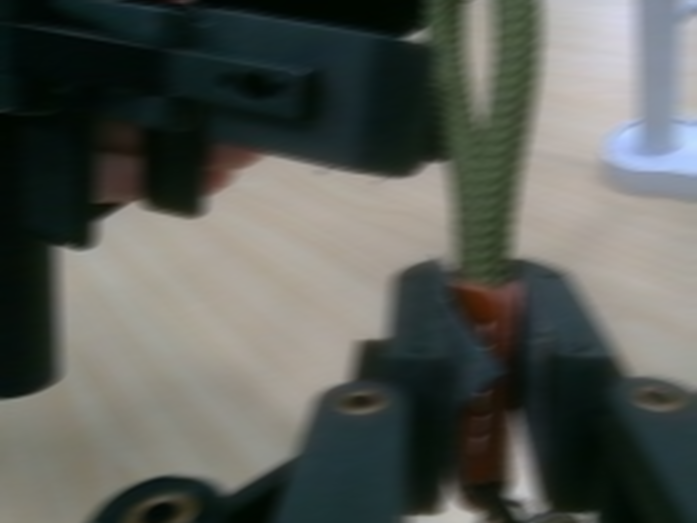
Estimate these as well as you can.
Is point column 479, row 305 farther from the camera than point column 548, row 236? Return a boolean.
false

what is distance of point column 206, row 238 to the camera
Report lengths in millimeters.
approx. 402 mm

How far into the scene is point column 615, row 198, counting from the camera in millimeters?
approx. 297 mm

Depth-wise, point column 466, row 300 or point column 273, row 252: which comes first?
point column 466, row 300

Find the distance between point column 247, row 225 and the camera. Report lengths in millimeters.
approx. 397 mm

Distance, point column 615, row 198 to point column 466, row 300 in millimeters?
approx. 252 mm

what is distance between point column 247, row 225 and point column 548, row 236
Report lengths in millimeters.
approx. 200 mm

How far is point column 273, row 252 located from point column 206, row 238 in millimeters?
approx. 62 mm

